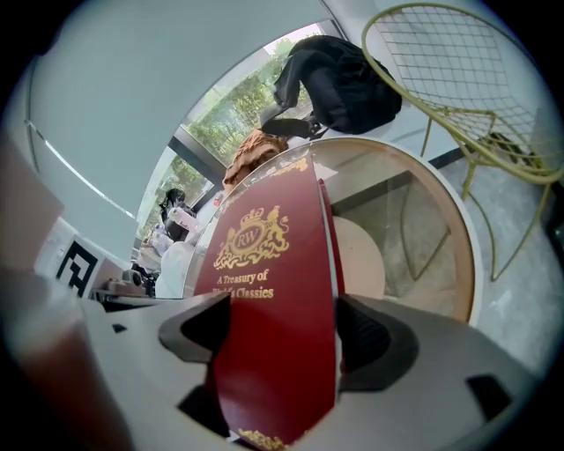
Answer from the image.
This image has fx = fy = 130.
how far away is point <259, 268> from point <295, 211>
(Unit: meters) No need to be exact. 0.05
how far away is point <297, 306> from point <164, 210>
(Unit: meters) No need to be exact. 1.22
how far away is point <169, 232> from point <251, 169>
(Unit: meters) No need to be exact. 0.78
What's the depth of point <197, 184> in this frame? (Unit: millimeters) 895
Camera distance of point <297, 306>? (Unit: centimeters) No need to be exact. 7
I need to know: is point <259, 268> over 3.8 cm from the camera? yes
